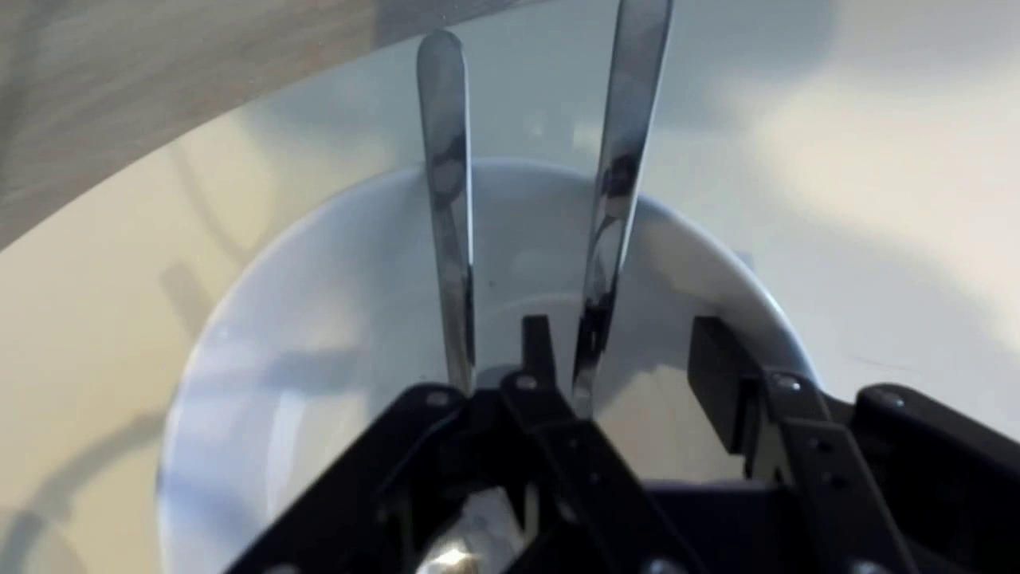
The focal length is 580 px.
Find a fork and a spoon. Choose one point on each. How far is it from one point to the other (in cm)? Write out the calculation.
Fork: pixel (615, 192), depth: about 14.0 cm
Spoon: pixel (453, 214), depth: about 15.1 cm
Offset across the image: about 4.0 cm
Depth offset = 15.1 - 14.0 = 1.1 cm
Straight-line distance = sqrt(offset across the image^2 + depth offset^2) = sqrt(4.0^2 + 1.1^2) = 4.1 cm
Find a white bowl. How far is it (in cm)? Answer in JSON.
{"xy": [246, 344], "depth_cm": 15.5}
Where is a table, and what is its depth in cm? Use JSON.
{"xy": [103, 264], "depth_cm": 22.4}
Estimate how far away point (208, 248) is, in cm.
22.0
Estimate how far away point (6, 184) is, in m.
1.094
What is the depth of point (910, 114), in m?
0.196
